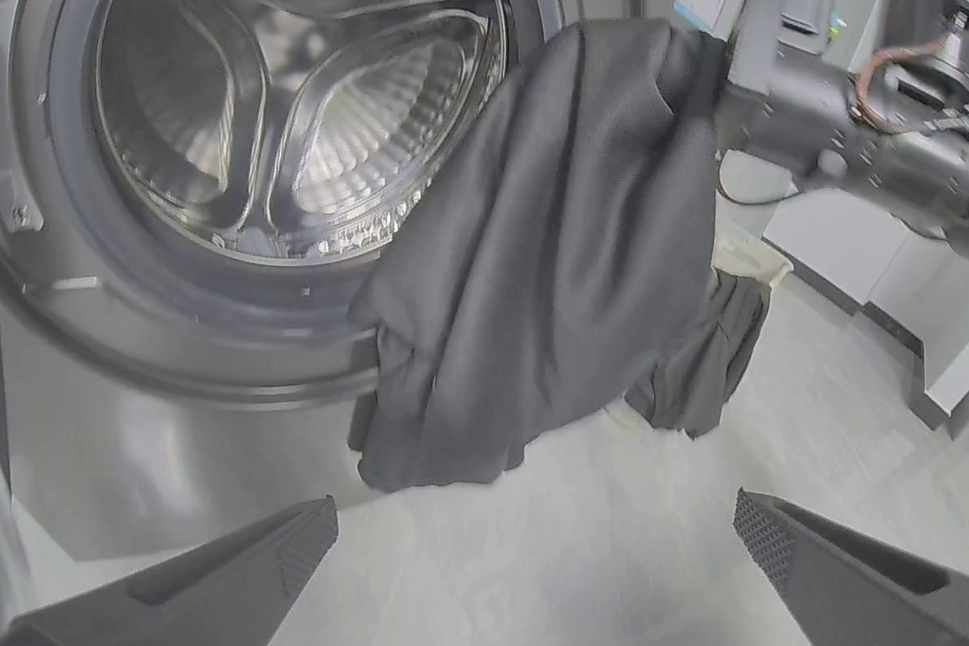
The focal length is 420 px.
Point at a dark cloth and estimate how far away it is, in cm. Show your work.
Pixel: (552, 261)
Endpoints: (432, 184), (663, 346)
Span in pixels = √((663 − 432)² + (346 − 184)²) = 282 px
Actual span ≈ 15.4 cm
Depth = focal length × actual span / span in pixels = 420 × 15.4 / 282 = 22.9 cm
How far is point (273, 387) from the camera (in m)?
0.297
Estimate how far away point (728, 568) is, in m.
0.558
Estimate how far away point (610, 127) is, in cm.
18.2
